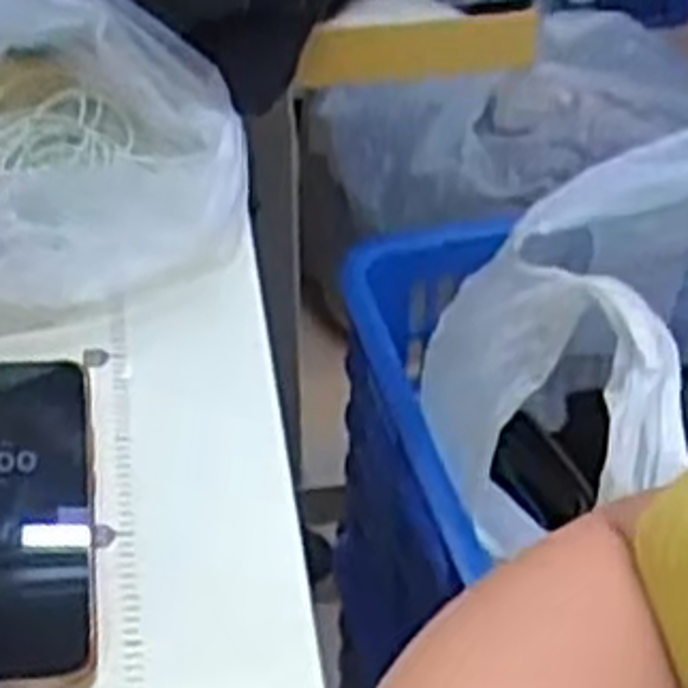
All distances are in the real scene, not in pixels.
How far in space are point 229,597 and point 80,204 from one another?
199 mm

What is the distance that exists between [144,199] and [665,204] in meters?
0.402

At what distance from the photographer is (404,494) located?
82.6 centimetres

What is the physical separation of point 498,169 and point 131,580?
107.5 centimetres

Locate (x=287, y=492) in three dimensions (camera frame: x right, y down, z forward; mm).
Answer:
(-22, 57, 534)

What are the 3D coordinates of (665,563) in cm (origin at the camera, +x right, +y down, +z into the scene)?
(7.7, 5.2, 33.7)

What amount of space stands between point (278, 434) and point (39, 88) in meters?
0.247

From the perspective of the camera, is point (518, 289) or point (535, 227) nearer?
point (518, 289)

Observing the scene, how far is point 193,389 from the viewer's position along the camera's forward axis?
0.573 m

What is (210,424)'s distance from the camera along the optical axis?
565 mm

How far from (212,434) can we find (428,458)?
0.239m

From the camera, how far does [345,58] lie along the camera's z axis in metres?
0.746

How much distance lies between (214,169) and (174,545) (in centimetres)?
20.1

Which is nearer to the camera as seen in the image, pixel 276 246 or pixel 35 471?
pixel 35 471

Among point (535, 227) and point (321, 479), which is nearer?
point (535, 227)

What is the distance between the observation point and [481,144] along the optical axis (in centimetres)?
151.4

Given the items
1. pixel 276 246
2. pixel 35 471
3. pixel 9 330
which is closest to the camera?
pixel 35 471

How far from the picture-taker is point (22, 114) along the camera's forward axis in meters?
0.689

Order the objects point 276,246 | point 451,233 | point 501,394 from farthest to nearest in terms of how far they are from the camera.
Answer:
point 276,246 → point 451,233 → point 501,394

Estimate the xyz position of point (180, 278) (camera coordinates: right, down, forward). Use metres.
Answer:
(-0.073, -0.029, 0.610)

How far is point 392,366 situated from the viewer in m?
0.823

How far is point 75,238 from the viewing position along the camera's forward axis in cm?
59.4

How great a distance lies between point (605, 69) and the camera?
161.8 centimetres
